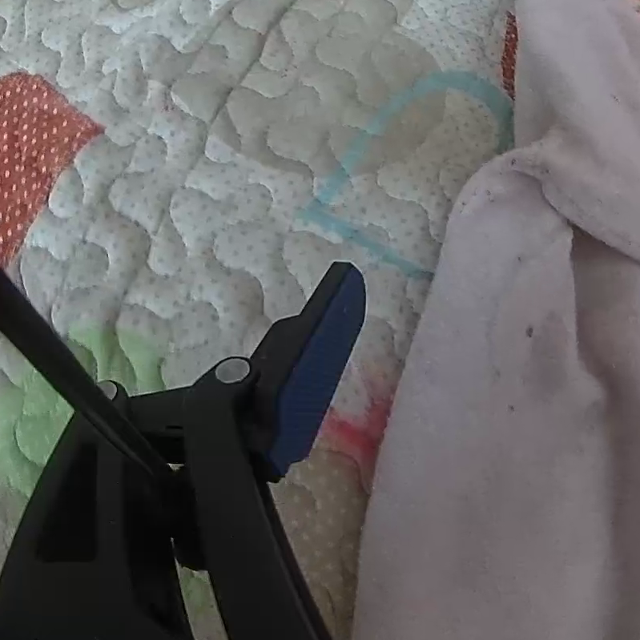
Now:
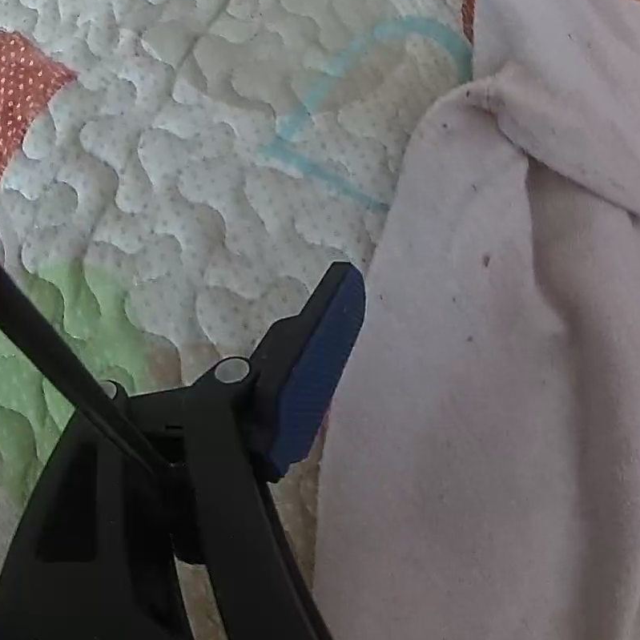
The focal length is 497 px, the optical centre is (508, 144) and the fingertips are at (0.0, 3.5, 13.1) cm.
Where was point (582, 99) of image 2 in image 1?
[626, 162]
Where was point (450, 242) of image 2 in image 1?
[494, 315]
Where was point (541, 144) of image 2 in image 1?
[586, 213]
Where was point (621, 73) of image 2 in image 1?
out of view
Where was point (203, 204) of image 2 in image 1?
[240, 270]
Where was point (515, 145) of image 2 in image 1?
[560, 215]
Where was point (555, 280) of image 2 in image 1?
[597, 349]
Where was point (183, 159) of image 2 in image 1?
[218, 222]
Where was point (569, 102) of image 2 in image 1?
[613, 167]
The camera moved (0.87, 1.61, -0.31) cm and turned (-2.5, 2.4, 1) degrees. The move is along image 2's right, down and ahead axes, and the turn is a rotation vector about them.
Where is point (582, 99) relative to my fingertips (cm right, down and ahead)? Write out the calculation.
In image 1: (626, 162)
Lens distortion: small
With the camera's turn undone = (626, 162) rotated by (2.5, -2.4, -1) degrees = (604, 138)
Shift in y = 138 - 99 = 39 px
Pixels from centre = 138 - 144 = -6 px
Depth = (focal length * move down - pixels from centre * move ahead) / shift = (497 * 1.61 - (-6) * (-0.31)) / 39 = (800.17 - 1.86) / 39 = 798.31 / 39 = 20.5 cm
Right of the camera = (x - centre x) * depth / focal length = (582 - 508) * 20.5 / 497 = 3.1 cm
Down from the camera = (y - centre y) * depth / focal length = (99 - 144) * 20.5 / 497 = -1.9 cm
From the fingertips = (right, down, depth) - fingertips = (3.1, -1.9, 20.5) - (0.0, 3.5, 13.1) = (3.1, -5.4, 7.4) cm
Between the fingers? no
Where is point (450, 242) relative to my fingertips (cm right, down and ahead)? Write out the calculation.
In image 1: (494, 315)
Lens distortion: too large to triangulate
Depth by eye: about 16.6 cm
Right of the camera = (x - centre x) * depth / focal length = (450 - 508) * 16.6 / 497 = -1.9 cm
Down from the camera = (y - centre y) * depth / focal length = (242 - 144) * 16.6 / 497 = 3.3 cm
From the fingertips = (right, down, depth) - fingertips = (-1.9, 3.3, 16.6) - (0.0, 3.5, 13.1) = (-1.9, -0.2, 3.5) cm
Between the fingers? no
